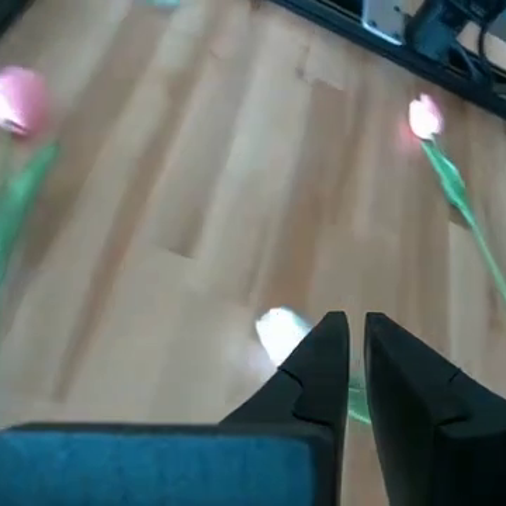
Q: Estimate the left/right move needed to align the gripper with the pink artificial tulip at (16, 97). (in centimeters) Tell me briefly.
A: Approximately 20.9 cm left.
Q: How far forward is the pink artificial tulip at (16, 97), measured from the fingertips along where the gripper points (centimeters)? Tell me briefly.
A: 21.6 cm in the pointing direction.
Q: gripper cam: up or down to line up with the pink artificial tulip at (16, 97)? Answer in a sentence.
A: I'd say up.
